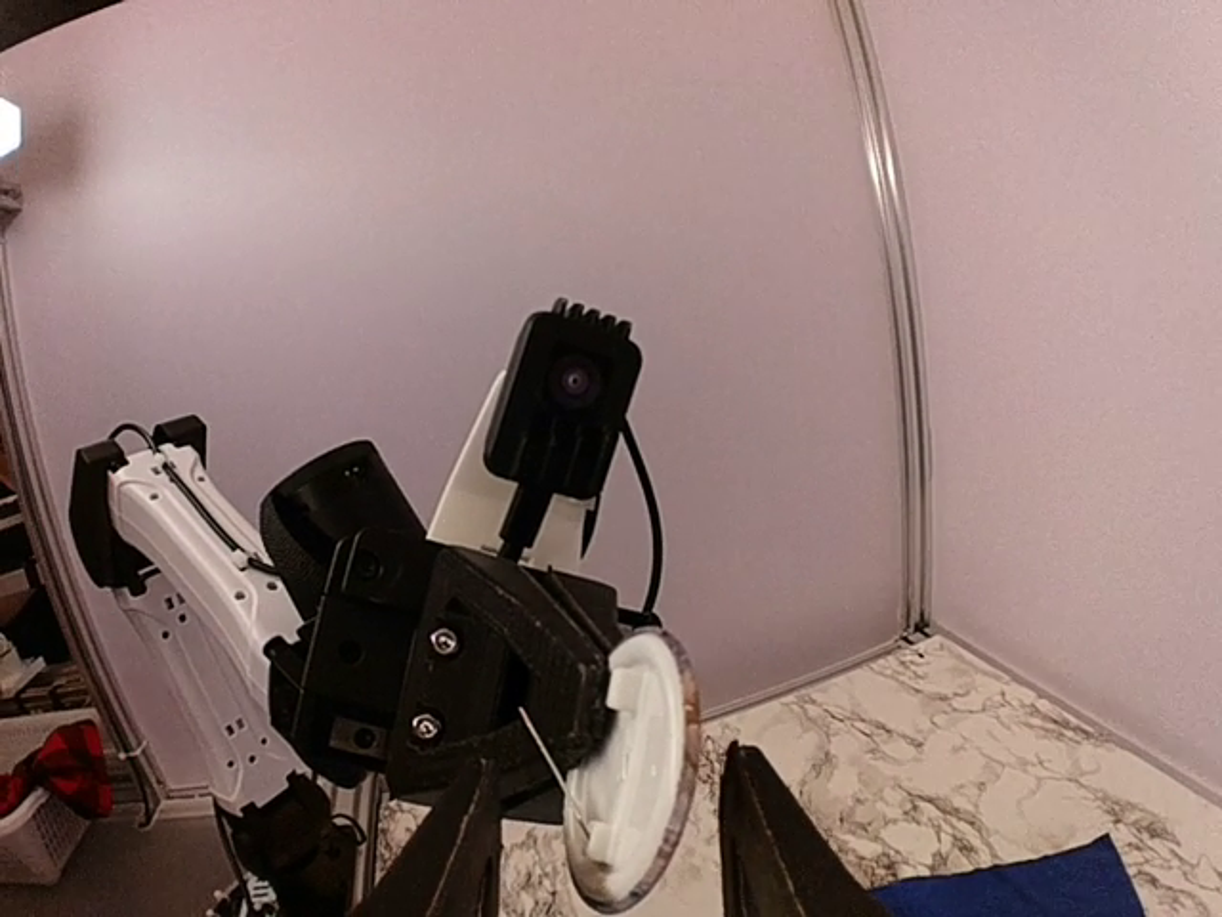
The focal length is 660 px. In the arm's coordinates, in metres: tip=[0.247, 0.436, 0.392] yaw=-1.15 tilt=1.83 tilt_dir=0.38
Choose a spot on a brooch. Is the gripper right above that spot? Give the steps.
Brooch: at (640, 763)
Where the gripper would land: (602, 787)
Error right in the picture ~ 0.007 m
Error up in the picture ~ -0.007 m, after correcting for the viewing angle (in raw pixels, the point is above the landing spot)
Picture right, in the arm's axes = (cos(yaw), sin(yaw)) = (cos(-1.15), sin(-1.15)) = (0.408, -0.913)
Picture up, in the arm's axes = (-sin(yaw), cos(yaw)) = (0.913, 0.408)
Move = error right * picture right + error up * picture up = 0.007 * (0.408, -0.913) + (-0.007) * (0.913, 0.408) = (-0.004, -0.009) m
New position = tip + move = (0.247, 0.436) + (-0.004, -0.009) = (0.243, 0.427) m
Length of the move = sqrt((-0.004)**2 + (-0.009)**2) = 0.010 m
Lined up (within 0.02 m)? 0.010 < 0.02, so yes
